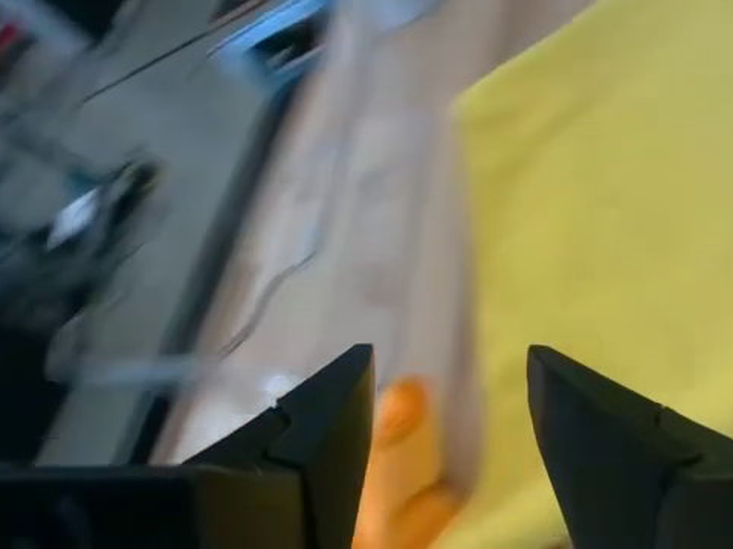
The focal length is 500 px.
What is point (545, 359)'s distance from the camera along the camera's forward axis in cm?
9.4

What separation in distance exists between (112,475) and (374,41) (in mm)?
484

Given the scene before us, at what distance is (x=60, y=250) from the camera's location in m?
2.678

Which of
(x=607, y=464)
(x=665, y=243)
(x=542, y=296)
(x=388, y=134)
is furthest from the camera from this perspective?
(x=388, y=134)

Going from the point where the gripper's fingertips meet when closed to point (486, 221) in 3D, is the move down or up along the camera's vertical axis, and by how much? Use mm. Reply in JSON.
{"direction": "up", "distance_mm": 51}

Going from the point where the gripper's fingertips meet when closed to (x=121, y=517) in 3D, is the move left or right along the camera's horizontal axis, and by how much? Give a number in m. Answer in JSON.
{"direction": "left", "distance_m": 0.037}

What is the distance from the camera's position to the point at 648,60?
270 mm

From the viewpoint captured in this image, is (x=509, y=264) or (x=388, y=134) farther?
(x=388, y=134)

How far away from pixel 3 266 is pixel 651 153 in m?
3.016

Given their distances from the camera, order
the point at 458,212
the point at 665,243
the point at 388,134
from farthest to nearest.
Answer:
1. the point at 388,134
2. the point at 458,212
3. the point at 665,243

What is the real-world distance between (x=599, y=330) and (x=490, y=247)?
0.079 m

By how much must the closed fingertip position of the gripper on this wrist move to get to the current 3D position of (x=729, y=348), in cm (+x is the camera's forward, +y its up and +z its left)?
(7.5, -0.9, -12.5)

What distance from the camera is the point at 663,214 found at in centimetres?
22.4

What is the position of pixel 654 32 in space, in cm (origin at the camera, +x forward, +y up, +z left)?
(27.6, 14.2, -16.9)

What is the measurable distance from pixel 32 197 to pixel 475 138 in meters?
3.184

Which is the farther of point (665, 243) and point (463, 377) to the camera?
point (463, 377)

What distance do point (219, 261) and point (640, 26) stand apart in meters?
0.349

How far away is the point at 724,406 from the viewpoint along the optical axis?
176mm

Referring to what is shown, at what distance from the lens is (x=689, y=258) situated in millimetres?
208

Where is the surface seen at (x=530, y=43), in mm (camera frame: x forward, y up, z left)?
(335, 161, -114)

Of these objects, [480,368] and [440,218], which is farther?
[440,218]

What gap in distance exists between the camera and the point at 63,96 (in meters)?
3.992

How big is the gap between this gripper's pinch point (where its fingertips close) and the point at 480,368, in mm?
146

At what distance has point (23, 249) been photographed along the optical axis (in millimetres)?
2651

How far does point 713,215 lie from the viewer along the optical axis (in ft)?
0.686

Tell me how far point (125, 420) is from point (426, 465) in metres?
0.279

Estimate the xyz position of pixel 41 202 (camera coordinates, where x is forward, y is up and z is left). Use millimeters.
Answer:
(2885, 404, 1799)
